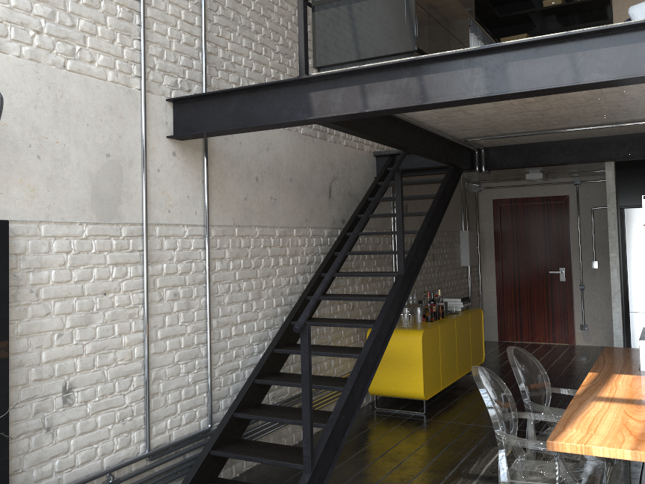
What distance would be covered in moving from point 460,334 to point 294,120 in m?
4.29

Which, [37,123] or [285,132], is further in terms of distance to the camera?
[285,132]

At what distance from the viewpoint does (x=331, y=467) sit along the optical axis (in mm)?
3880

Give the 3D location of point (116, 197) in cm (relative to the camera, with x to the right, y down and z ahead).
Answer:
(-115, -25, 365)

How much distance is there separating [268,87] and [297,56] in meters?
1.88

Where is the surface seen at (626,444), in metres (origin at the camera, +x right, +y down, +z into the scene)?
(1.24, 0.82, 2.76)

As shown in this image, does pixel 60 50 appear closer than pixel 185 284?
Yes

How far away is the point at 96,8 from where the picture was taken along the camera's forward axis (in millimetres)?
3547

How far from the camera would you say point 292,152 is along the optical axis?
5.39 m

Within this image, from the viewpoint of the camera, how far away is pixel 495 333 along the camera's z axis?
34.3ft

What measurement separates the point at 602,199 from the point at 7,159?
28.5 ft

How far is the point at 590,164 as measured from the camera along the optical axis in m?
8.14

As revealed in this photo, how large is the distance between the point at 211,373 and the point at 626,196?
479cm

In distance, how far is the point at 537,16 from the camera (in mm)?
9863

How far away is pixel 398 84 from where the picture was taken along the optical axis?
3383 millimetres

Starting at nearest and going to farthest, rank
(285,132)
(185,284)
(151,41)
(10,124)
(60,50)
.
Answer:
(10,124) → (60,50) → (151,41) → (185,284) → (285,132)

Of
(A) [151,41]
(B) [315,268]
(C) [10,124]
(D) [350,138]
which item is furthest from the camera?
(D) [350,138]

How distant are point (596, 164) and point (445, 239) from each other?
2.10 metres

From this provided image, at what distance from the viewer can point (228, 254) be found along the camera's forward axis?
4578mm

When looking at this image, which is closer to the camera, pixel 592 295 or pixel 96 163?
pixel 96 163

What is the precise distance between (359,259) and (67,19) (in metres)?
3.79

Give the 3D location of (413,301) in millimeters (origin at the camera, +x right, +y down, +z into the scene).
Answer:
(970, 625, 7098)

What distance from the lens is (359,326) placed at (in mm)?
4613
